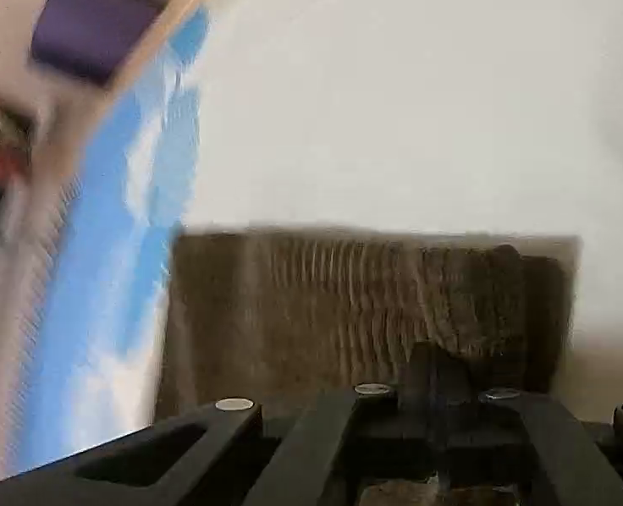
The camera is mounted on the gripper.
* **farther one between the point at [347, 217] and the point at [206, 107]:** point at [206, 107]
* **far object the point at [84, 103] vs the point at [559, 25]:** point at [84, 103]
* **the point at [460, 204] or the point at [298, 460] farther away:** point at [460, 204]
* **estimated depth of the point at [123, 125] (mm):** 880
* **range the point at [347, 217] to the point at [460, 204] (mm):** 75
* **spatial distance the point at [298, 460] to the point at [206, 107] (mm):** 488
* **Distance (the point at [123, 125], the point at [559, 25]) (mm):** 793
